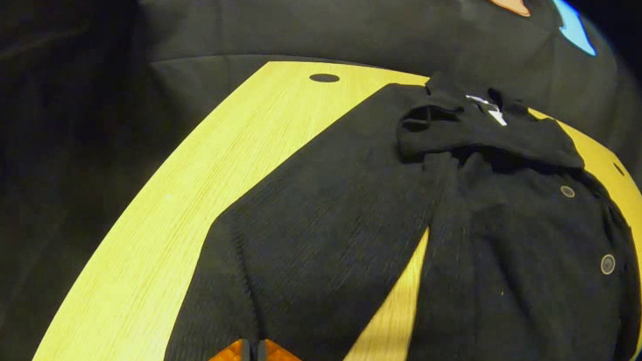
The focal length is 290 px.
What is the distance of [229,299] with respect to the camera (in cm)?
12.7

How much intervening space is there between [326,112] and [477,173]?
0.622 feet

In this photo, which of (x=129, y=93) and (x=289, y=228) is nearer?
(x=289, y=228)

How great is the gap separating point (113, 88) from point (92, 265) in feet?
1.87

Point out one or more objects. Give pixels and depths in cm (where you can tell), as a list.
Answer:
- black jacket [520,294]
- sleeve [301,259]: 15.6 cm

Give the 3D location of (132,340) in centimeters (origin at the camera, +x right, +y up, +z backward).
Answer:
(-9.6, -9.4, -9.7)

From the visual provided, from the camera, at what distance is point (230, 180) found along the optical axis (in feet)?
0.70

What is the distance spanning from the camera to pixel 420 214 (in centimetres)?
19.3

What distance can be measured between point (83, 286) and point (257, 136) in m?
0.22

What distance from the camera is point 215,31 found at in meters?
0.63

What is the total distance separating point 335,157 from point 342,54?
0.57m

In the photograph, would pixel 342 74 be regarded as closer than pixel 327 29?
Yes

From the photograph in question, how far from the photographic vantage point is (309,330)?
0.12 m

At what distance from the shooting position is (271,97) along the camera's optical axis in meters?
0.37

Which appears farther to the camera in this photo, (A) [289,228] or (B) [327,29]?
(B) [327,29]

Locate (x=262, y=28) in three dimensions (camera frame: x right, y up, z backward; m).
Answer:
(-0.124, 0.478, -0.641)

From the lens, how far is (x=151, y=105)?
67.8 centimetres

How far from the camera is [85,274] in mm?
123
